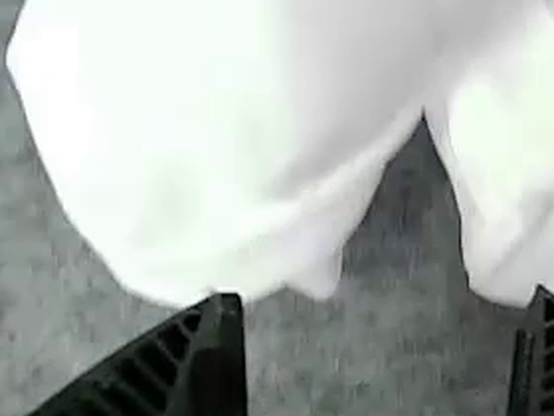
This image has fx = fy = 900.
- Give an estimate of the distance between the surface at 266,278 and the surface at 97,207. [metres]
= 0.037
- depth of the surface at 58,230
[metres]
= 0.198
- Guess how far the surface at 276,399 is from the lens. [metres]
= 0.214
